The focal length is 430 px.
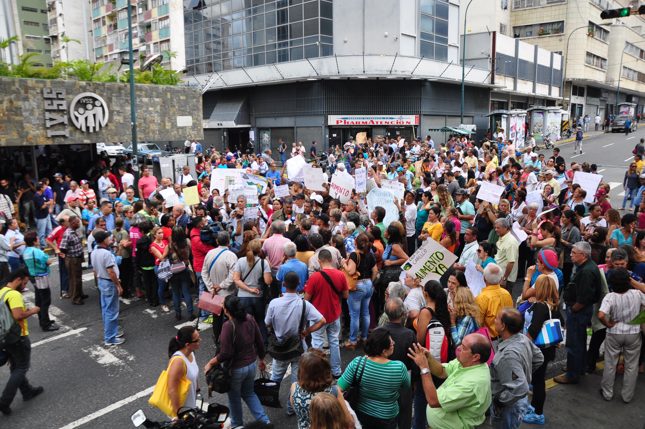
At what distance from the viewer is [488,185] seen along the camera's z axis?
30.2 feet

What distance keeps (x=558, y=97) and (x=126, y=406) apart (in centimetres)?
6071

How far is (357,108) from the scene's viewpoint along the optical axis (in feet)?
99.9

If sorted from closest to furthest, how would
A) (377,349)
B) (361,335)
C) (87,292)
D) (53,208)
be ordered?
(377,349), (361,335), (87,292), (53,208)

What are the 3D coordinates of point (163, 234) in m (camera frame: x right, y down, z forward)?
(-2.97, 0.37, 8.06)

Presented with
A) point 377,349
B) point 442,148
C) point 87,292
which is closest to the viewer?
point 377,349

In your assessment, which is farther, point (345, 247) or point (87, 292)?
point (87, 292)

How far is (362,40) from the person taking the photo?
30.0 metres

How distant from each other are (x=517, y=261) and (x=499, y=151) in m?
16.8

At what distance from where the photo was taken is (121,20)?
58.2 meters

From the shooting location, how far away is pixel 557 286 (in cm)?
513

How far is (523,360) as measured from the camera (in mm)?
4000

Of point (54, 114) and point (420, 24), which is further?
point (420, 24)

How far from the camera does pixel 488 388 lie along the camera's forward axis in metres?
3.57

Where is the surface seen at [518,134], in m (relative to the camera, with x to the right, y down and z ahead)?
(14.13, -5.74, 31.00)

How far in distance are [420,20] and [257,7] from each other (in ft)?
41.1

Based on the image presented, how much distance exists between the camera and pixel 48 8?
66.0 meters

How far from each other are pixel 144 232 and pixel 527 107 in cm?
5073

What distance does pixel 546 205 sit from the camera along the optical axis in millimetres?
10297

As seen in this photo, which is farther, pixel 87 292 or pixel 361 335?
pixel 87 292

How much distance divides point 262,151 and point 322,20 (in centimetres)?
1107

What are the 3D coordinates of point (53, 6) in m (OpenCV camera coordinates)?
(-40.51, -31.26, 64.81)

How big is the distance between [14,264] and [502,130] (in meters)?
30.6
